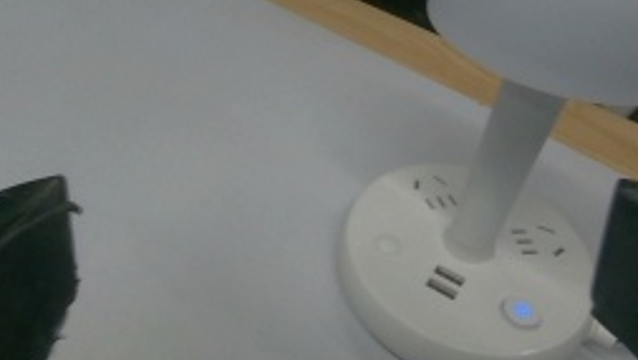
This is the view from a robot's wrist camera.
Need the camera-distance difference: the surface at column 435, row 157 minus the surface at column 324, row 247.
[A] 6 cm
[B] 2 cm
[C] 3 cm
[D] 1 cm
[A] 6 cm
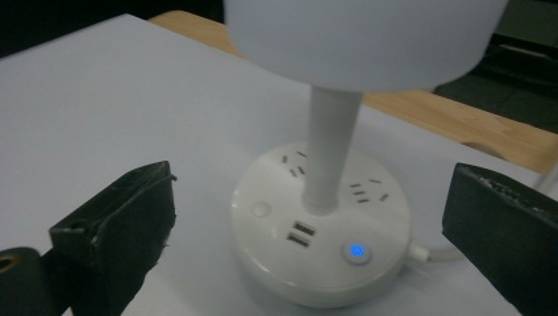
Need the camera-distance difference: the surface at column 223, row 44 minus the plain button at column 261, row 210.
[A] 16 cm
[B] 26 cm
[B] 26 cm
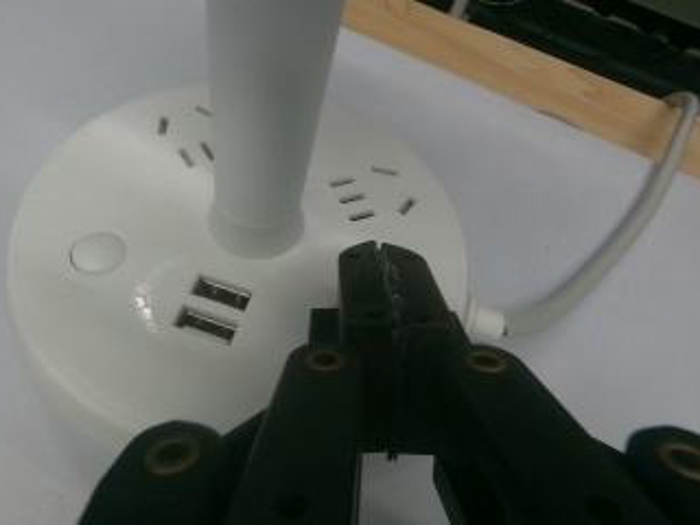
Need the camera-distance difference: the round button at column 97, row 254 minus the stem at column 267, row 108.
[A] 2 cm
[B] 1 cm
[A] 2 cm
